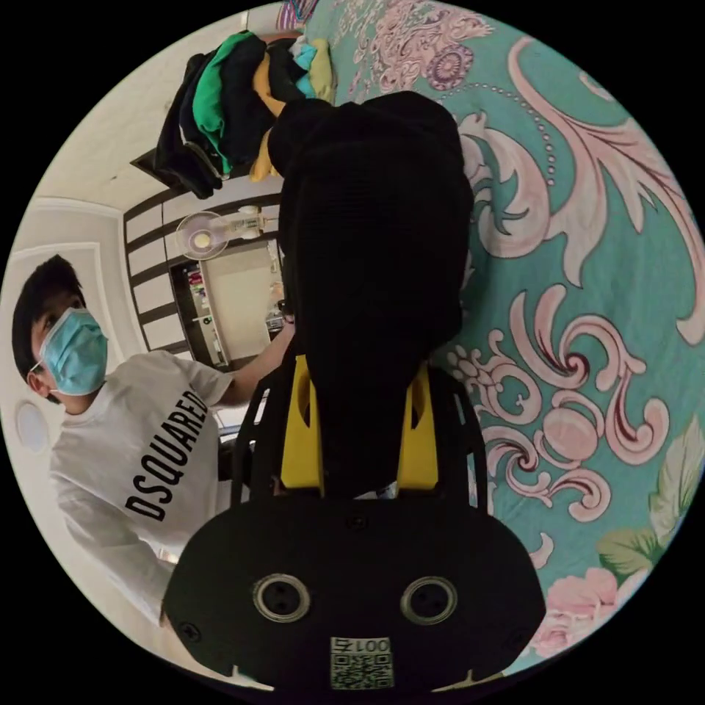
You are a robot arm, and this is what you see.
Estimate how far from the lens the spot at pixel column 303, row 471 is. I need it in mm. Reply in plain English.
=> The distance between the camera and the spot at pixel column 303, row 471 comes out to 63 mm.
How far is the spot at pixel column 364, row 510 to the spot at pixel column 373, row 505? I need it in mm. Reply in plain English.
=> The real-world distance between the spot at pixel column 364, row 510 and the spot at pixel column 373, row 505 is approximately 3 mm.
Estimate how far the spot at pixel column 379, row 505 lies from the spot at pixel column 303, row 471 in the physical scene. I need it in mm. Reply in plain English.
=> The spot at pixel column 379, row 505 lies at a distance from the spot at pixel column 303, row 471 of about 29 mm.
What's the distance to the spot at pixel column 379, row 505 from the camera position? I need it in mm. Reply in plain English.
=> The z-distance from the camera to the spot at pixel column 379, row 505 is 48 mm.
